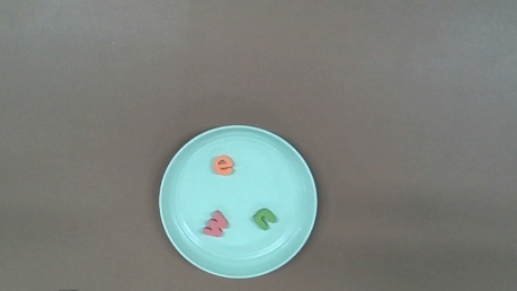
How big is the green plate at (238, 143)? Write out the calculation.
Physical span ≈ 19.9 cm
Opposite edges: (159, 201), (317, 201)
Span in the image = 317 - 159 = 158 px
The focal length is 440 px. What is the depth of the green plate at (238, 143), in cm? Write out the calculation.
Depth = focal length * physical span / span in the image = 440 * 19.9 / 158 = 55.4 cm
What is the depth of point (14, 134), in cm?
56.6
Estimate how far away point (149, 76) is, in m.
0.550
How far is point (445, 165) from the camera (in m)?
0.556
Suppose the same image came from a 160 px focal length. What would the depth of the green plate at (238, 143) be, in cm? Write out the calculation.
Depth = focal length * physical span / span in the image = 160 * 19.9 / 158 = 20.2 cm
